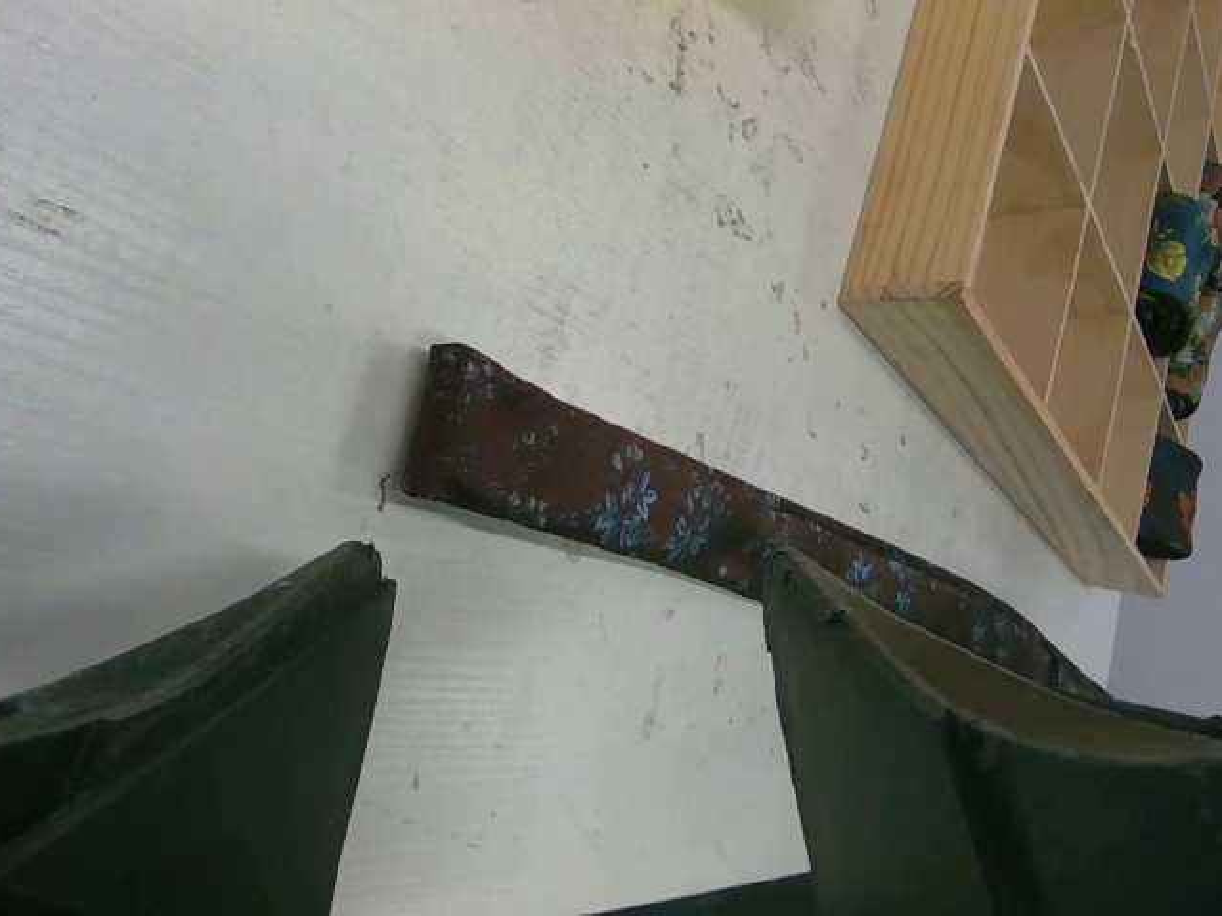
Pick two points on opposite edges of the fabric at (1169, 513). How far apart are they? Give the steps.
Physical size ≈ 7.8 cm
Opposite edges: (1162, 559), (1181, 446)
Apparent size = sqrt((1181 - 1162)^2 + (559 - 446)^2) = 115 px
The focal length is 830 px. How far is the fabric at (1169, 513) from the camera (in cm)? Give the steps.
Depth = focal length * physical size / apparent size = 830 * 7.8 / 115 = 56.3 cm
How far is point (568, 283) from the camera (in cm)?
22.5
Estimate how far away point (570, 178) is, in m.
0.223
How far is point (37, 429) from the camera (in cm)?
14.1
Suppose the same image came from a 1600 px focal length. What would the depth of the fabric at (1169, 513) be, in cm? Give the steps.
Depth = focal length * physical size / apparent size = 1600 * 7.8 / 115 = 108.5 cm
